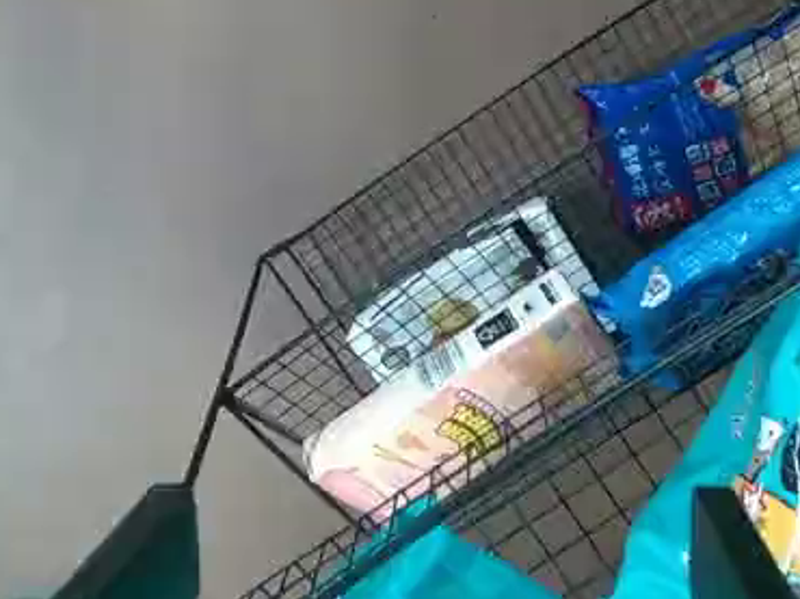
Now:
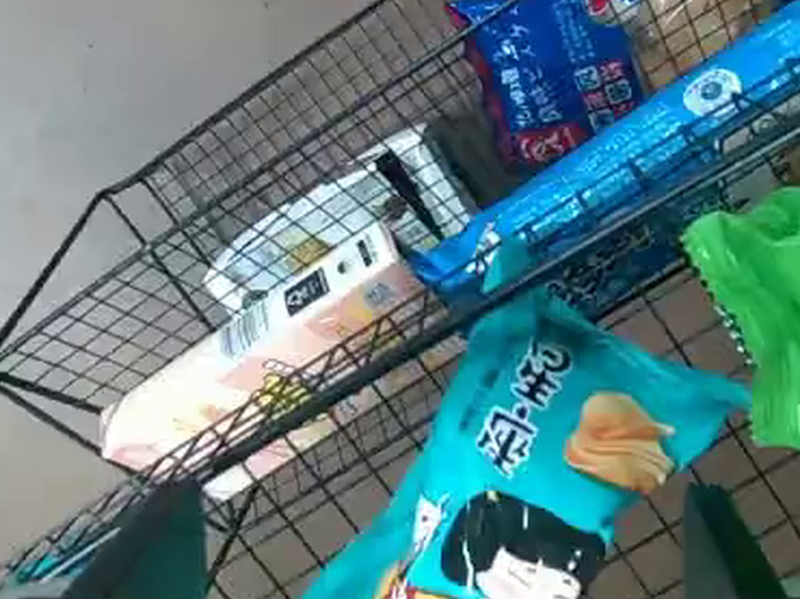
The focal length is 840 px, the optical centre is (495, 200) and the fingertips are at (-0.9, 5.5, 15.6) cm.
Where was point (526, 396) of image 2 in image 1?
out of view
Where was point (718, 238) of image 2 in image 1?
out of view
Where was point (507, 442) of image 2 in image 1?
out of view
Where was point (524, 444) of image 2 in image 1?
out of view
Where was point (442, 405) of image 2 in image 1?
[777, 347]
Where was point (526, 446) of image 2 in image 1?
out of view
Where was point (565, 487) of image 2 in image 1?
out of view
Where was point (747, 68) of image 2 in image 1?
out of view
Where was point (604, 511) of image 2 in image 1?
out of view
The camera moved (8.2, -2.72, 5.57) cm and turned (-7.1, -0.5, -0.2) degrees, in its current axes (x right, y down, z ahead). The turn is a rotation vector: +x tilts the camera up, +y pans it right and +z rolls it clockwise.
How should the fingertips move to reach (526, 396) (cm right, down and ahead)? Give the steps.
In image 1: out of view, so can't triangulate
Estimated depth ≈ 15.1 cm
Right of the camera = (x - centre x) * depth / focal length = (526 - 495) * 15.1 / 840 = 0.6 cm
Down from the camera = (y - centre y) * depth / focal length = (396 - 200) * 15.1 / 840 = 3.5 cm
From the fingertips = (right, down, depth) - fingertips = (0.6, 3.5, 15.1) - (-0.9, 5.5, 15.6) = (1.5, -2.0, -0.5) cm
Between the fingers? no
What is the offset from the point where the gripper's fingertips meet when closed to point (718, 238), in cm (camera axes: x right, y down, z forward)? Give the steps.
In image 1: out of view, so can't triangulate
Estimated depth ≈ 15.8 cm
Right of the camera = (x - centre x) * depth / focal length = (718 - 495) * 15.8 / 840 = 4.2 cm
Down from the camera = (y - centre y) * depth / focal length = (238 - 200) * 15.8 / 840 = 0.7 cm
From the fingertips = (right, down, depth) - fingertips = (4.2, 0.7, 15.8) - (-0.9, 5.5, 15.6) = (5.1, -4.8, 0.2) cm
Between the fingers? no
